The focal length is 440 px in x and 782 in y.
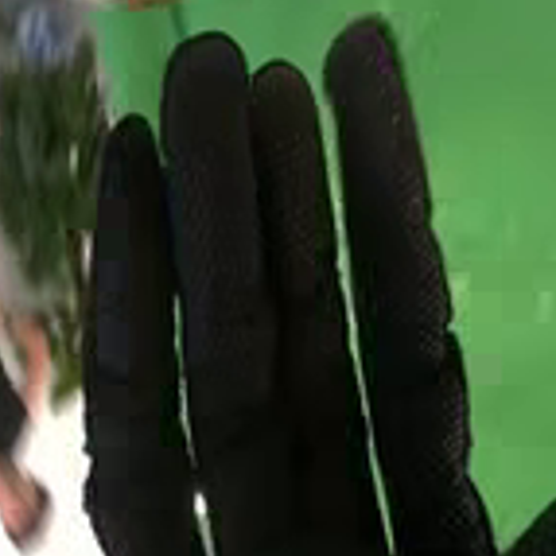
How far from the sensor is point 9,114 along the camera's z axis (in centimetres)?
286.5

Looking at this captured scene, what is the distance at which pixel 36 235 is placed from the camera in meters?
2.92

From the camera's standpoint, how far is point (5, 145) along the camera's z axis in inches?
113.43

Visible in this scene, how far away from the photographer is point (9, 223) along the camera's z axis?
292.2cm

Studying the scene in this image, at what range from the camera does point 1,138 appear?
288.1 centimetres
